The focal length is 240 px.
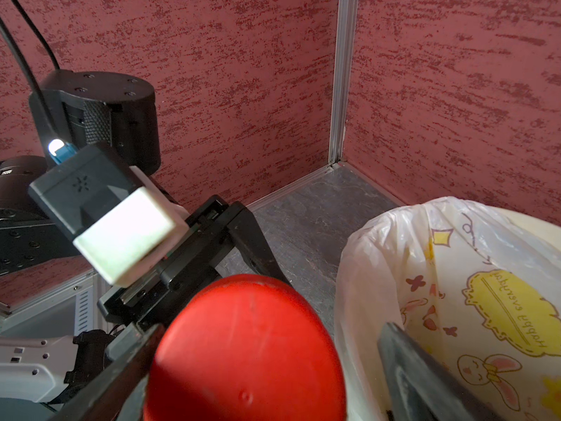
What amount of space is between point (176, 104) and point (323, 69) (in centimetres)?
40.2

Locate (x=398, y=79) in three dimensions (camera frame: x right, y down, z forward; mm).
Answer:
(272, -283, 555)

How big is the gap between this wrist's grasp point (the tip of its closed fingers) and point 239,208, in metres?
0.10

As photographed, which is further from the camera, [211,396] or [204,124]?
[204,124]

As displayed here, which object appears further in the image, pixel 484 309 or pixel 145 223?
pixel 484 309

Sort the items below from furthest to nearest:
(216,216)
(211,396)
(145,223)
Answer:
(216,216) → (145,223) → (211,396)

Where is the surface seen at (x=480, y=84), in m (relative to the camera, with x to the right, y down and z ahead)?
(0.351, -0.208, 0.426)

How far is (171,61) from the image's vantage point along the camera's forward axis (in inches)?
17.79

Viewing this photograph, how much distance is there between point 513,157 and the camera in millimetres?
434

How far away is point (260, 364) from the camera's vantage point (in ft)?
0.26

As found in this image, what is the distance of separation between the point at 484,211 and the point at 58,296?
857mm

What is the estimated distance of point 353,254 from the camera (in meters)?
0.24

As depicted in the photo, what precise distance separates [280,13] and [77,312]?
2.589 feet

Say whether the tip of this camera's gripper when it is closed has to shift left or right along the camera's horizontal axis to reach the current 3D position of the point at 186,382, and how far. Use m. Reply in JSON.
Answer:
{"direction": "left", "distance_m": 0.027}

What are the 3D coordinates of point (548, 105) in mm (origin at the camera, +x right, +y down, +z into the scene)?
(402, -147, 369)

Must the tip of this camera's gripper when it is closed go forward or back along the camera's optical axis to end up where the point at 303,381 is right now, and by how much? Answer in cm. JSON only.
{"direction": "back", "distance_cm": 1.7}

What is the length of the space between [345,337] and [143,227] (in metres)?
0.17

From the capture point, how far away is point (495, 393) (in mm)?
316

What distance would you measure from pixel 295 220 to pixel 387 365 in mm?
572

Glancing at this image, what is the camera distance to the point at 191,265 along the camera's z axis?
166mm

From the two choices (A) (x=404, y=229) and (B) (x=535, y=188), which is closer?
(A) (x=404, y=229)

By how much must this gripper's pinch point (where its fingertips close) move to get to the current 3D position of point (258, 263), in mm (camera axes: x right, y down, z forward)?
(-13, -14, 74)

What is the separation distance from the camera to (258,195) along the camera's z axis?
0.79 meters

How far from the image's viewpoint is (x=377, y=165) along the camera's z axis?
0.73 meters

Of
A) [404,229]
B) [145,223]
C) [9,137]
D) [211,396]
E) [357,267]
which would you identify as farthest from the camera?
[9,137]

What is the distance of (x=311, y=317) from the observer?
85 millimetres

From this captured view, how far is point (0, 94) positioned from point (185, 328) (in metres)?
0.54
